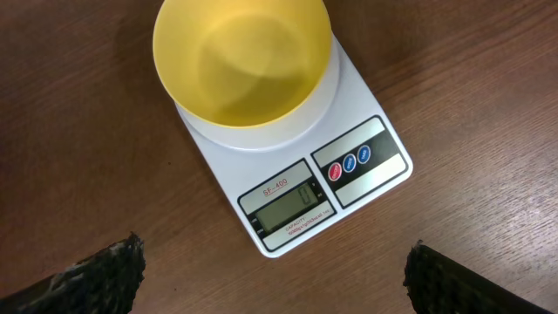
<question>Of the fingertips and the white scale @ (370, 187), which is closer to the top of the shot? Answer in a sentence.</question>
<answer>The white scale @ (370, 187) is nearer the top of the shot than the fingertips.</answer>
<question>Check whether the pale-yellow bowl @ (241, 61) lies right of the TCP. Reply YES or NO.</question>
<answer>NO</answer>
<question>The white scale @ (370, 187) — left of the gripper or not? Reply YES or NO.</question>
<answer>NO</answer>
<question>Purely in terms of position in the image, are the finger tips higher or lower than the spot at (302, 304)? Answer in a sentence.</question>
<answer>The finger tips are higher in the image.</answer>
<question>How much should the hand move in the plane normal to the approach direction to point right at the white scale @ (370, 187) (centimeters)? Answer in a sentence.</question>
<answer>To line the gripper up with the white scale @ (370, 187) in its own frame, it should move 7.9 cm to the right and 5.8 cm down.</answer>
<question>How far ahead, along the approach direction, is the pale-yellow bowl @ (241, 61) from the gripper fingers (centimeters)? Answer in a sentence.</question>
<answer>The forward offset of the pale-yellow bowl @ (241, 61) from the gripper's fingertips along the gripper's pointing direction is 17.1 cm.</answer>
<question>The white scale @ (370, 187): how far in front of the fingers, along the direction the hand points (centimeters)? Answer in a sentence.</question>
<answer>For the fingertips to be even with the white scale @ (370, 187), the arm must advance 13.7 cm.</answer>
